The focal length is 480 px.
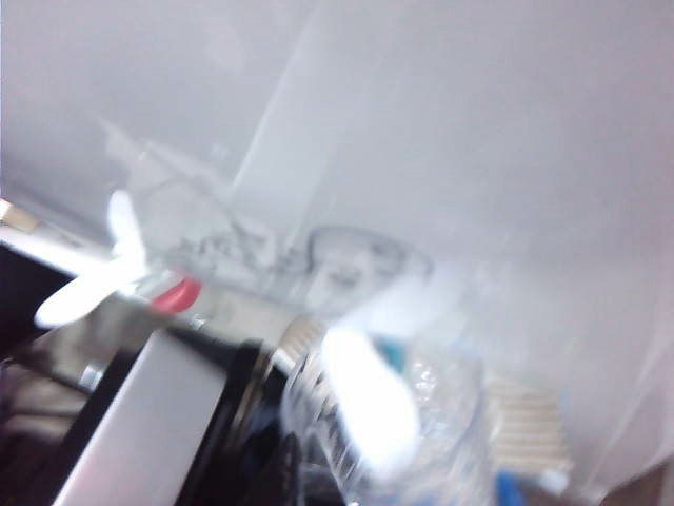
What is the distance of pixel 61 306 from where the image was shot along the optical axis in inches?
7.99

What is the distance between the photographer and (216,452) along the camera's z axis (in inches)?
7.56

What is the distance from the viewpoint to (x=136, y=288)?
20.9 centimetres

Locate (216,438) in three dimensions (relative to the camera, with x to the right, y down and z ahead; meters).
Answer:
(-0.051, 0.075, 0.195)

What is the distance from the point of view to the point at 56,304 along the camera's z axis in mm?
204

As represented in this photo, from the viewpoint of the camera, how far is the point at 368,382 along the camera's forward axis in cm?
13.9

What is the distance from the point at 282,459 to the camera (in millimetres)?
86

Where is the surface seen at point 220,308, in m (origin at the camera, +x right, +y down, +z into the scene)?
(-0.060, 0.028, 0.235)

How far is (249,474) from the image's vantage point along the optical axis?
203 millimetres

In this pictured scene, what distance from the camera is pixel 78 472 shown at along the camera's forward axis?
100 millimetres

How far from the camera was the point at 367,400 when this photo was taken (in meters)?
0.14
